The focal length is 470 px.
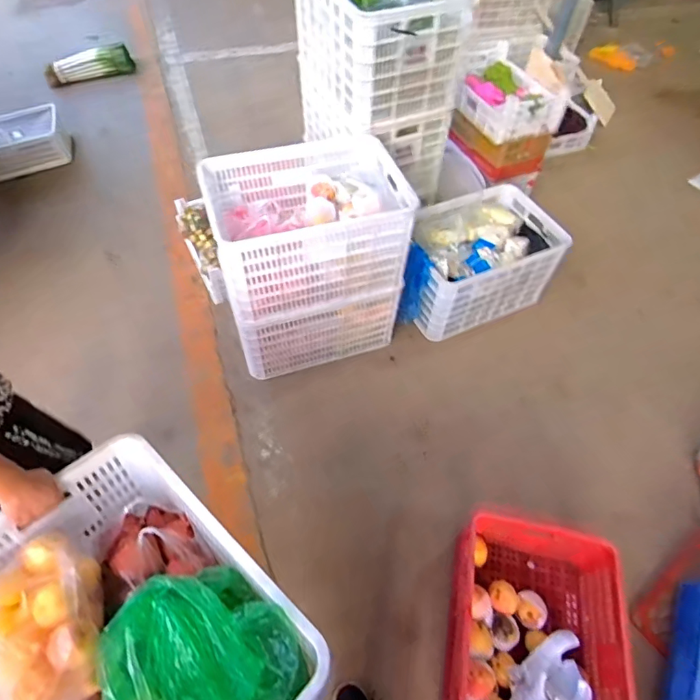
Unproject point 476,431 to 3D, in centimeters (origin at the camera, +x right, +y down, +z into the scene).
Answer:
(46.8, 30.3, 174.9)

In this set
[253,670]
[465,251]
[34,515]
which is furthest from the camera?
[465,251]

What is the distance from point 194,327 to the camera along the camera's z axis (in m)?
1.910

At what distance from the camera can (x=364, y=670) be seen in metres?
1.273

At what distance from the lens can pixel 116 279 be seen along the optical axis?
2.104m

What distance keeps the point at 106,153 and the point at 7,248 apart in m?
0.682

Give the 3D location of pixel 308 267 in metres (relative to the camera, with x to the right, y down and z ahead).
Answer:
(-0.122, -0.243, 1.390)

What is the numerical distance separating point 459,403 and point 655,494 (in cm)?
66.9

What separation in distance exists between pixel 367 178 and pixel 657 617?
1.609 meters

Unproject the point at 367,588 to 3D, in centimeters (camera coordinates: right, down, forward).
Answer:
(5.3, 71.9, 142.7)

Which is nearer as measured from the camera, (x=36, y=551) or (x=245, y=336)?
(x=36, y=551)

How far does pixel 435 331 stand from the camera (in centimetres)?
182.8

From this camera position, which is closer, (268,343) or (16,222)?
(268,343)

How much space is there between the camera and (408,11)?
4.263 ft

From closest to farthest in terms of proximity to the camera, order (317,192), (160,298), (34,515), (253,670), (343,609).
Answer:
(253,670), (34,515), (343,609), (317,192), (160,298)

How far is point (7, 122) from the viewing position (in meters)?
2.242

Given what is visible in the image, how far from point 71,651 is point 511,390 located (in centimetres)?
140.2

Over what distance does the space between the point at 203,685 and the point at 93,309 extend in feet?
5.609

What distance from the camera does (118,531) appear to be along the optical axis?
3.029 ft

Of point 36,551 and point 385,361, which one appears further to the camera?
point 385,361

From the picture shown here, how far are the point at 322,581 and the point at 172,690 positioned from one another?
2.547ft

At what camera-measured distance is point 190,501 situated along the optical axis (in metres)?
0.867

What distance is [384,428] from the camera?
1727 mm
